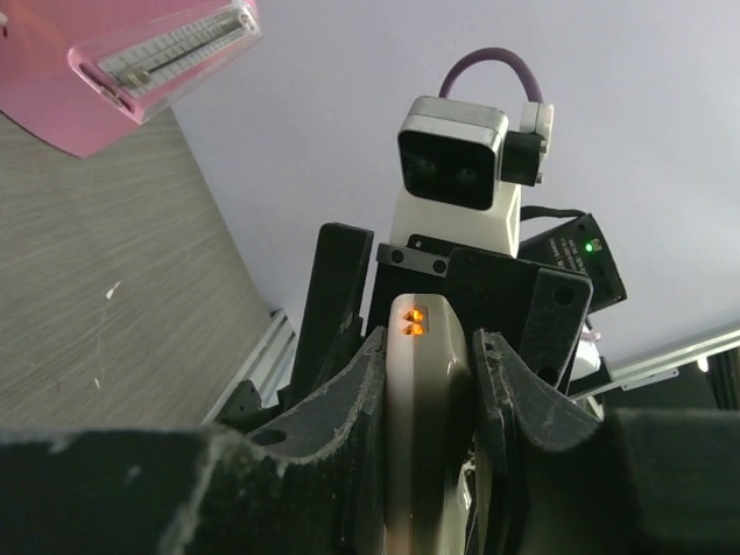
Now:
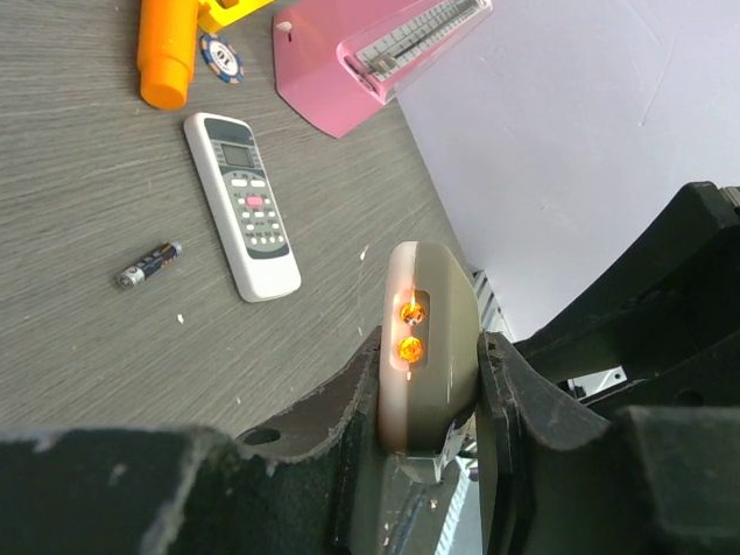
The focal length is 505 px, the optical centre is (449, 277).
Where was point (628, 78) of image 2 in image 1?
hidden
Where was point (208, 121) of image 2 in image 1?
out of view
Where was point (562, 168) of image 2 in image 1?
[360, 205]
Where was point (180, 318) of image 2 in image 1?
out of view
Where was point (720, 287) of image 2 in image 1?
hidden
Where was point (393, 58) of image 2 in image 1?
[146, 73]
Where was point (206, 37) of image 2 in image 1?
out of view
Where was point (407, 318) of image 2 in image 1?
moved
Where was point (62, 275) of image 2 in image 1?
out of view
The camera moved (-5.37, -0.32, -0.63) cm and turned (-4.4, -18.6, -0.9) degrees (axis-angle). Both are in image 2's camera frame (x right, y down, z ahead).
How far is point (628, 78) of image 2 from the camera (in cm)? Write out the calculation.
Same point in image 1: hidden, so can't triangulate
Estimated depth ≈ 68.9 cm
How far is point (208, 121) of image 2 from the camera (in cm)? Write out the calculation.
Same point in image 1: out of view, so can't triangulate
Estimated depth ≈ 34.0 cm
